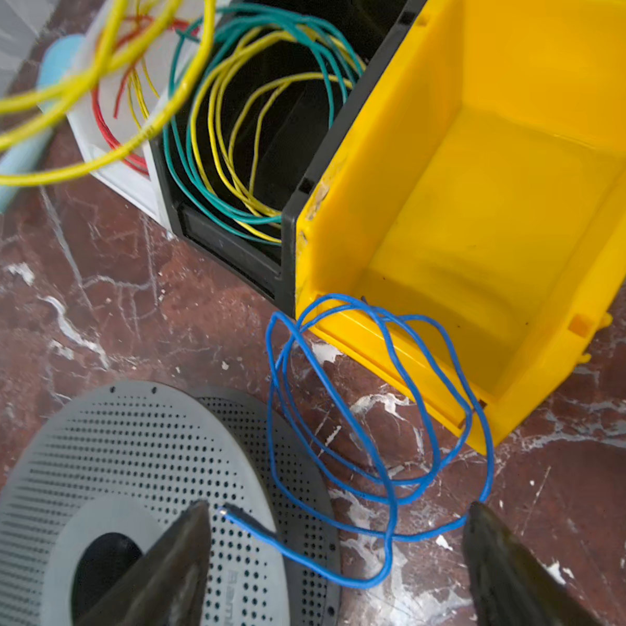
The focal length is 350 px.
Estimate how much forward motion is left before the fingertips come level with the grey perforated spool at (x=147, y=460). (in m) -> 0.069 m
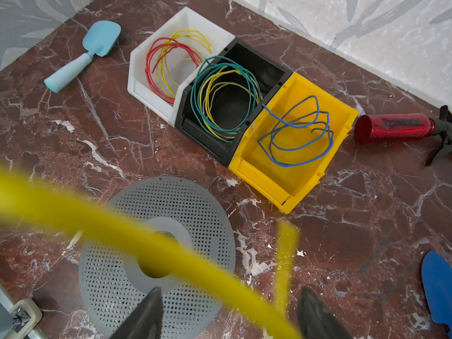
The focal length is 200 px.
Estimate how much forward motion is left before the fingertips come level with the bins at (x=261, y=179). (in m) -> 0.225 m
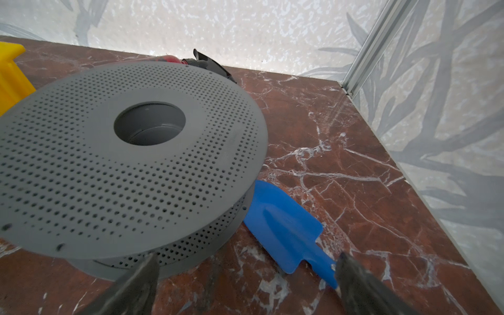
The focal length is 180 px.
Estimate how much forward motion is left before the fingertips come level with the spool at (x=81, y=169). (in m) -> 0.037 m
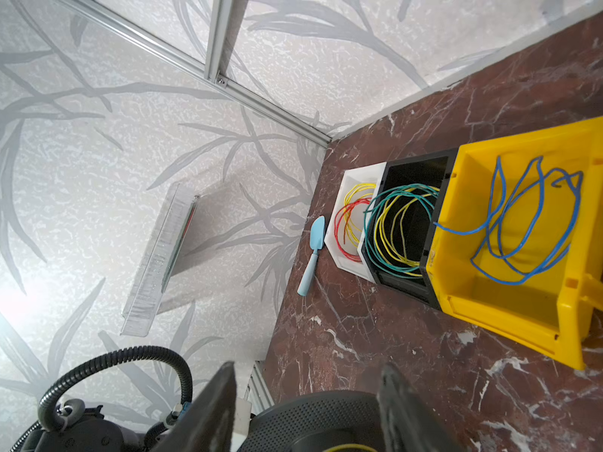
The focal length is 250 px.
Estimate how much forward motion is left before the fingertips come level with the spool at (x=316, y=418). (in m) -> 0.075 m
